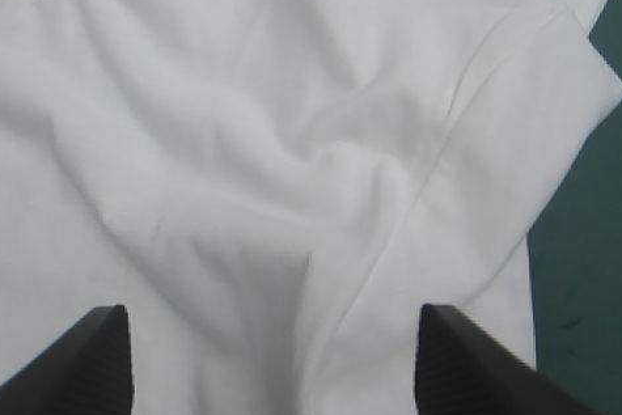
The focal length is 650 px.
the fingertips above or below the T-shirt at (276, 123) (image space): below
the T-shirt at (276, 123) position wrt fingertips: right: 0.4 cm / up: 0.1 cm / forward: 15.6 cm
